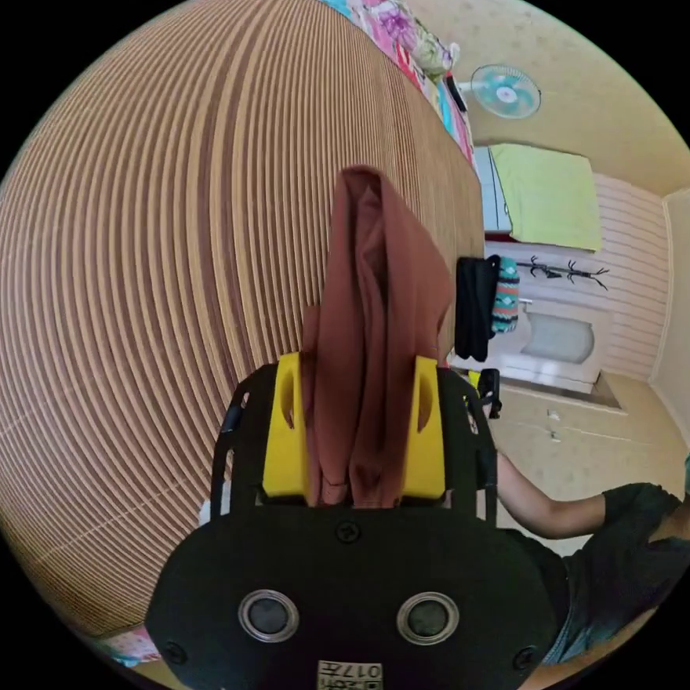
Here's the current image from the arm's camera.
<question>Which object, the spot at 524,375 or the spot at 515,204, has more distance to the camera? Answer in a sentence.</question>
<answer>Comparing the spot at 515,204 and the spot at 524,375, the more distant object is the spot at 524,375.</answer>
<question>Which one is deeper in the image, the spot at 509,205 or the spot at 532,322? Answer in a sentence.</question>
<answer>Between the spot at 509,205 and the spot at 532,322, the one that lies farther from the camera is the spot at 532,322.</answer>
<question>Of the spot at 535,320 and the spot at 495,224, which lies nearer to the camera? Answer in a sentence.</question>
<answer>The nearer to the camera, of the spot at 535,320 and the spot at 495,224, is the spot at 495,224.</answer>
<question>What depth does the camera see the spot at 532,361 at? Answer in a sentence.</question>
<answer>The depth at the spot at 532,361 is 1.75 metres.</answer>
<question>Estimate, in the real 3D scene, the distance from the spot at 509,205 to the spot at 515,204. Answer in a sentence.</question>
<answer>The actual distance between the spot at 509,205 and the spot at 515,204 is close to 0.06 metres.</answer>
